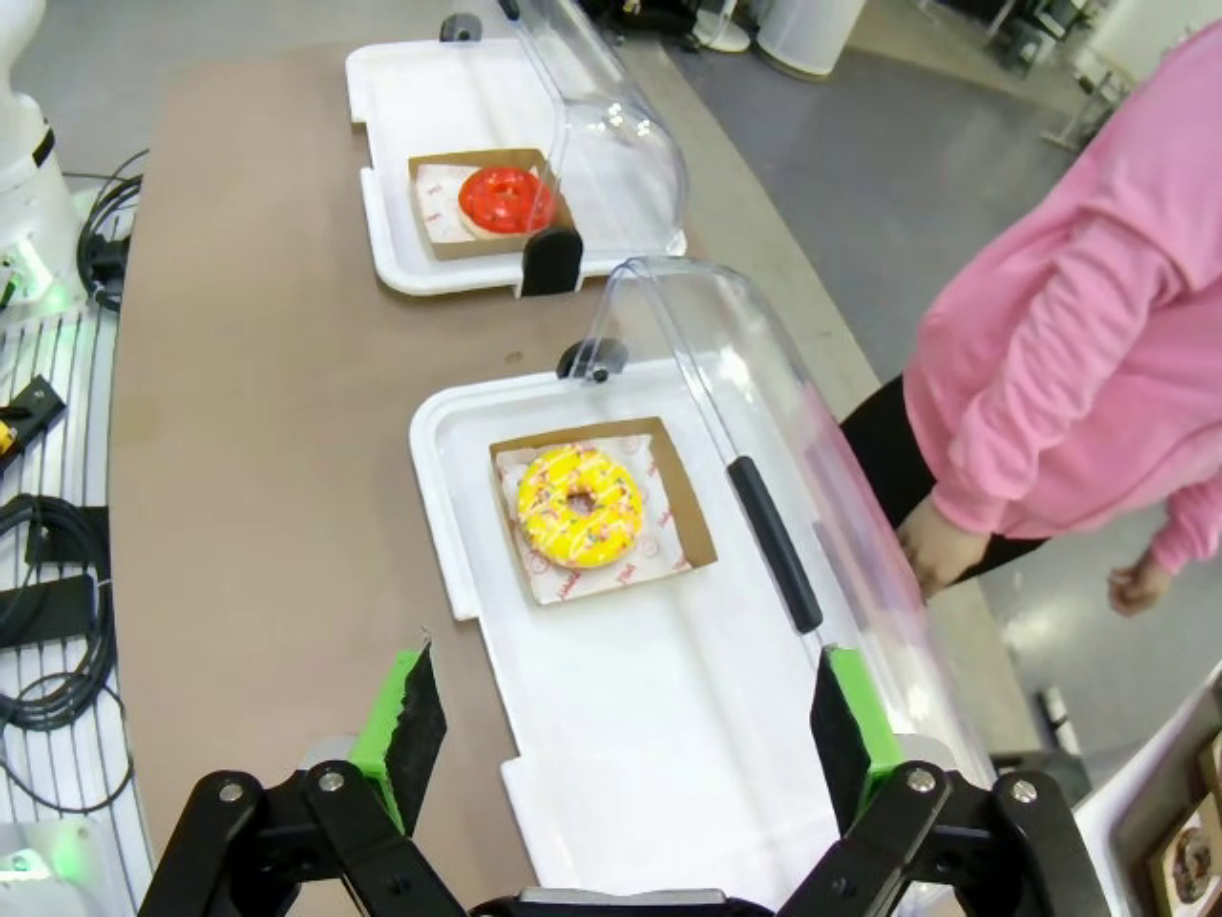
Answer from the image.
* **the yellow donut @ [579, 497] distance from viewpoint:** 0.501 m
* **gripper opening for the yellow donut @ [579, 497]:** 0.090 m
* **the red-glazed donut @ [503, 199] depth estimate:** 0.629 m
